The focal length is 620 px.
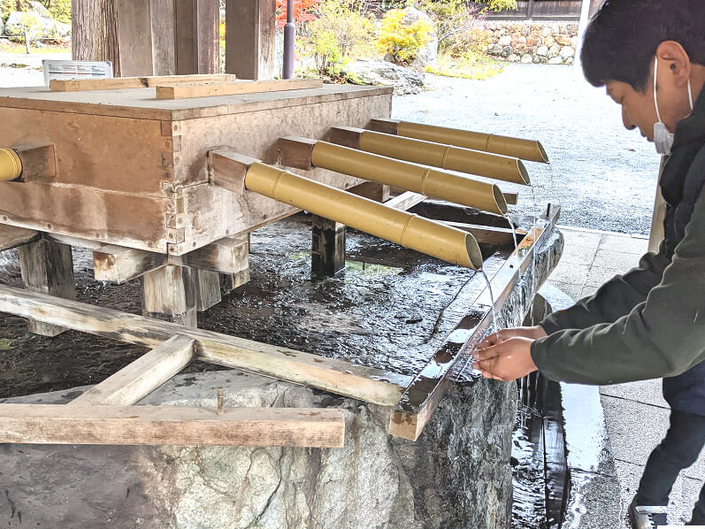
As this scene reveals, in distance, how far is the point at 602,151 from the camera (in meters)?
11.4

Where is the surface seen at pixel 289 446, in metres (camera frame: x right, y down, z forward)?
(-0.18, 0.51, 1.73)

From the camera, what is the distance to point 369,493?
1.94 metres

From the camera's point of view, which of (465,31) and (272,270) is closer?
(272,270)

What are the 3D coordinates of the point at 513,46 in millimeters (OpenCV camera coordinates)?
(5558, -7549, 22069)

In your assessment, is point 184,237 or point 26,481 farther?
point 184,237

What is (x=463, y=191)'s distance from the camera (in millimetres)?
1913

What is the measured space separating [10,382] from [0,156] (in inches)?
37.8

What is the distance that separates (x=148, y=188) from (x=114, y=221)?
0.21 metres

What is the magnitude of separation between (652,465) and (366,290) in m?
1.53

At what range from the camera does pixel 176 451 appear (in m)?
1.72

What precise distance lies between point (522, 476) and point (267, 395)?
1715 millimetres

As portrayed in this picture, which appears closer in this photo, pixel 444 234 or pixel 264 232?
pixel 444 234

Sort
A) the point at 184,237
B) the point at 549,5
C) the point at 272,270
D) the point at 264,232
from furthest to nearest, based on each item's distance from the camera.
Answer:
1. the point at 549,5
2. the point at 264,232
3. the point at 272,270
4. the point at 184,237

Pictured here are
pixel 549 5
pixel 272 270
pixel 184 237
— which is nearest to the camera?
pixel 184 237

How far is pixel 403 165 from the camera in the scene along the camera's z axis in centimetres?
205

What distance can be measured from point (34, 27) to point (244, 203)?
978 inches

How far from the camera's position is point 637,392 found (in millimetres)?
3410

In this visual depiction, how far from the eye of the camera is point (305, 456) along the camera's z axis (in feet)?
6.03

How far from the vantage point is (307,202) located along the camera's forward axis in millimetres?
1818

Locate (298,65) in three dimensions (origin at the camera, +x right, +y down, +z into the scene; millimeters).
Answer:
(-1443, -5274, 16548)

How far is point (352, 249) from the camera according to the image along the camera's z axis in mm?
3983

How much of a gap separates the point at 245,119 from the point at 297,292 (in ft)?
4.16
